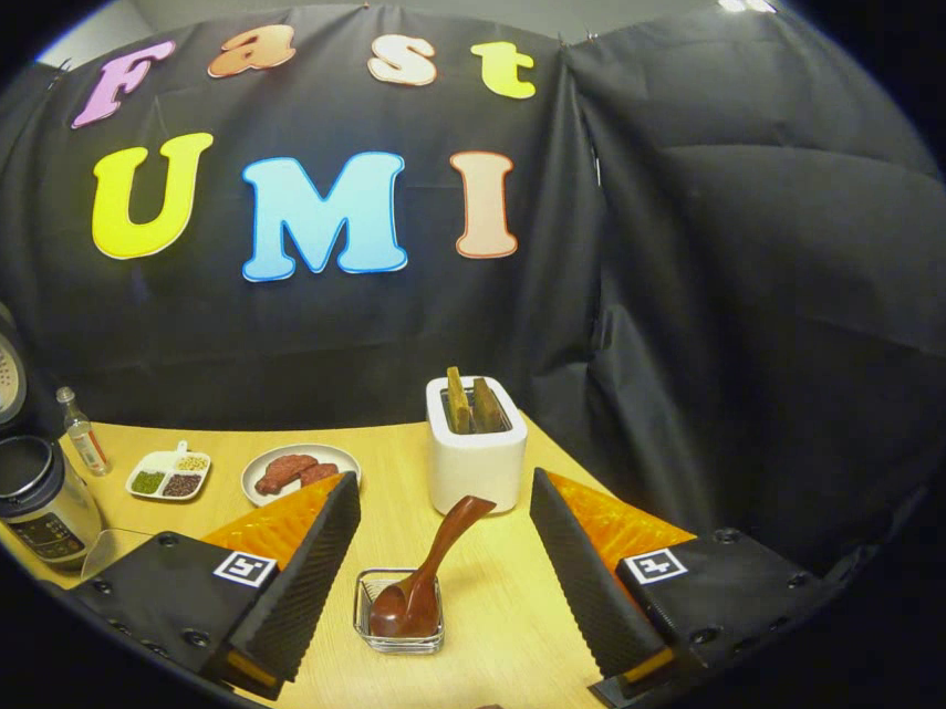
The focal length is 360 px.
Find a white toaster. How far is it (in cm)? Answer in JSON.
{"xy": [475, 445], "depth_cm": 40.2}
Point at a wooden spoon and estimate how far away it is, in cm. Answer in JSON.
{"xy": [424, 582], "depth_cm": 22.4}
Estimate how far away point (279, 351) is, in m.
0.699
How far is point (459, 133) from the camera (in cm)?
75.7
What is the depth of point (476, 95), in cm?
75.4
